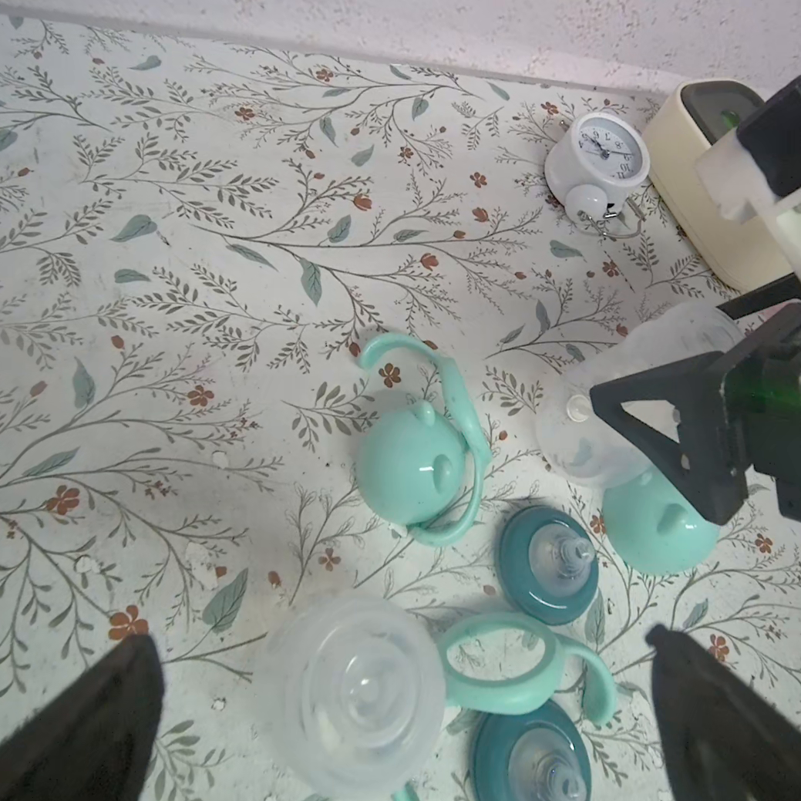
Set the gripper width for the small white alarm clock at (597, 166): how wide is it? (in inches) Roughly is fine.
3 inches
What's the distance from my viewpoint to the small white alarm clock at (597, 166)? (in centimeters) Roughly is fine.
46 centimeters
